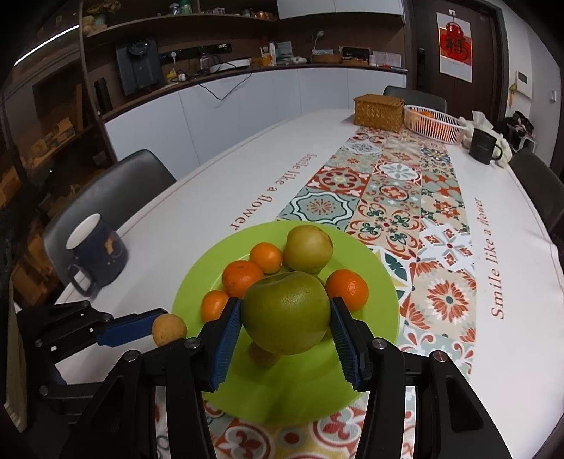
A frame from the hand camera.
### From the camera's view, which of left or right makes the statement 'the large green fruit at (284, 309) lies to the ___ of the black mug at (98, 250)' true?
Right.

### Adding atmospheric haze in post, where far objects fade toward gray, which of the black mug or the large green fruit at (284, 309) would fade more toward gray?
The black mug.

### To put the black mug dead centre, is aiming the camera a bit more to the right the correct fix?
No.

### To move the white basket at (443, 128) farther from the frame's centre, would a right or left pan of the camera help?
Left.

